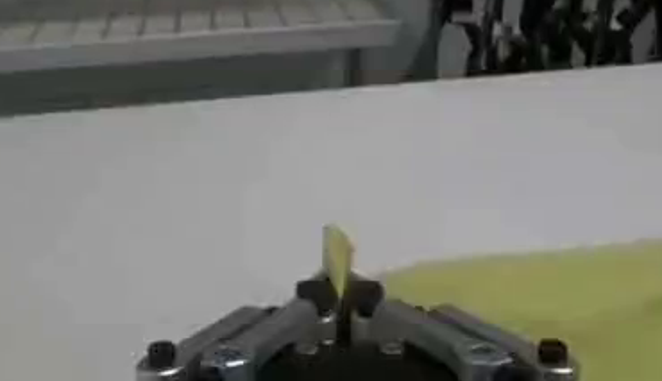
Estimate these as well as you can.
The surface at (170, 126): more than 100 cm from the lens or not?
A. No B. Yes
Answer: A. No
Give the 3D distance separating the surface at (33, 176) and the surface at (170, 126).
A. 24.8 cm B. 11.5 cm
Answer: B. 11.5 cm
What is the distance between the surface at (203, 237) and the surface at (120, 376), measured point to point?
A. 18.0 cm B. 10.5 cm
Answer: B. 10.5 cm
